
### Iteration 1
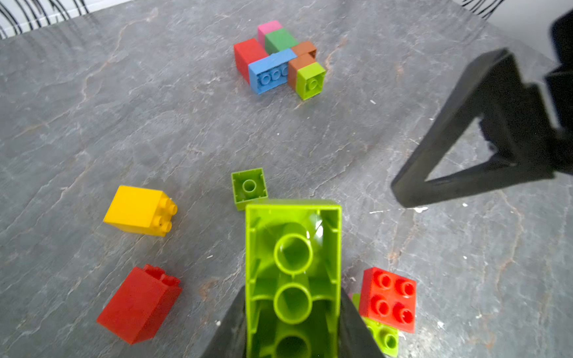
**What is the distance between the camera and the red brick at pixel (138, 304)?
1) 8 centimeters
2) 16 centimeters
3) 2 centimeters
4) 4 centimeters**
2

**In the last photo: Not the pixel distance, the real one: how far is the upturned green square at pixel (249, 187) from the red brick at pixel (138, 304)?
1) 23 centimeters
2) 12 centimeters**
2


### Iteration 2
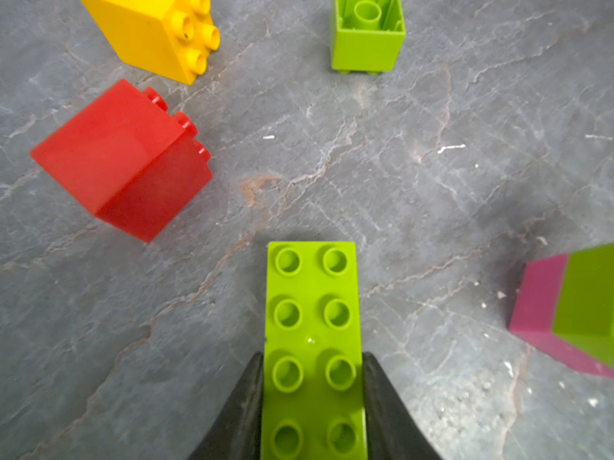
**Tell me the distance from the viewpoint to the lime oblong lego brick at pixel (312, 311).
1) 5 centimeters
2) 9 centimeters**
2

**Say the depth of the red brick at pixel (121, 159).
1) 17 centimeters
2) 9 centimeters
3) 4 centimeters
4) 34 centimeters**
2

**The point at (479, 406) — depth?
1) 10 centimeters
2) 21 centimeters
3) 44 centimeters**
1


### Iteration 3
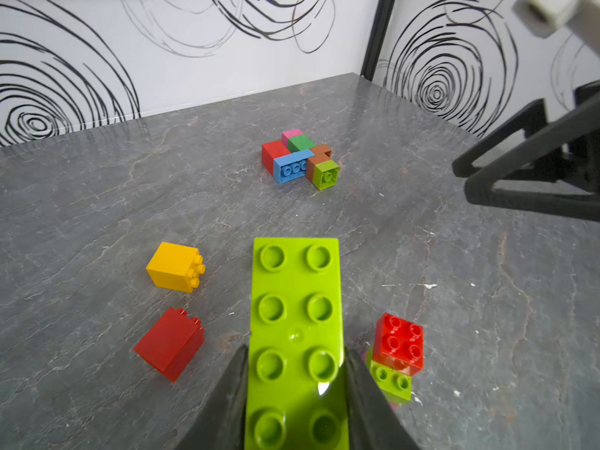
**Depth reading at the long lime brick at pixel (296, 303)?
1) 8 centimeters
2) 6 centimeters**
1

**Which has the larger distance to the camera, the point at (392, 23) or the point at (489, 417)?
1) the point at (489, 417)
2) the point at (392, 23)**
2


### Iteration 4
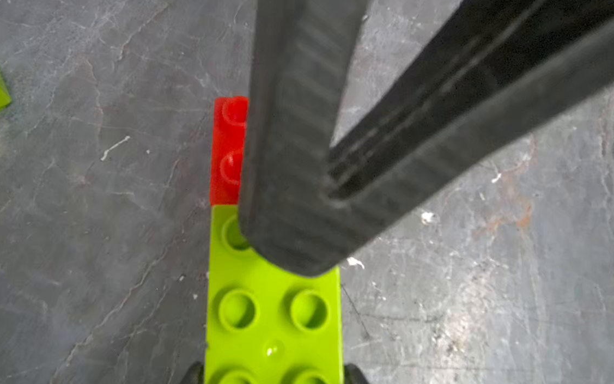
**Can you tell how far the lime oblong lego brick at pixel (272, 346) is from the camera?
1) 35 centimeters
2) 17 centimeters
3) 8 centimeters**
3

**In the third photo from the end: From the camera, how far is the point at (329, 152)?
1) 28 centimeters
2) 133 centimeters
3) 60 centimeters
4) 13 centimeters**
4

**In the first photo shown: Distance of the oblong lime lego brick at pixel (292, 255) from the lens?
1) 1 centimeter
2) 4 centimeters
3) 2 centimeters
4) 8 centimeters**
4

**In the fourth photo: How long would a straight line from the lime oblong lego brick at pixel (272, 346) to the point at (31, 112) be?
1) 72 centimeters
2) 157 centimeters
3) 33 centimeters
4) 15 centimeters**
4

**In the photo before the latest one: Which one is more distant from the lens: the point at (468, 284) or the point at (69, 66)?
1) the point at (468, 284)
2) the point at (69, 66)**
2

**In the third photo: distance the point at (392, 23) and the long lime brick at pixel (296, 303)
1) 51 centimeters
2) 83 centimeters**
2

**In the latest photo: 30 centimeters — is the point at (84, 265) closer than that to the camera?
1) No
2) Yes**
2

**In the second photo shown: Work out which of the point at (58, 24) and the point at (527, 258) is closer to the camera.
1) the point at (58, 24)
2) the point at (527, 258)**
2

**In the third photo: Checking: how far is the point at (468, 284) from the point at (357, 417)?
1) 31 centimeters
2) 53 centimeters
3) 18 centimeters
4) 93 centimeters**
1

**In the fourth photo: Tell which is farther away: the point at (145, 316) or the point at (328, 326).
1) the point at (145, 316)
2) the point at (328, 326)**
1

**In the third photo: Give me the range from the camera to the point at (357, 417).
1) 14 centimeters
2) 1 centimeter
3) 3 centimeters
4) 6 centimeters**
4

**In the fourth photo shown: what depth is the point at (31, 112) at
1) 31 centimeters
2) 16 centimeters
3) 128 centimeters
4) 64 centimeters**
2

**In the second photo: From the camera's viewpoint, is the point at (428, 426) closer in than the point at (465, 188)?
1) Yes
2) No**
1

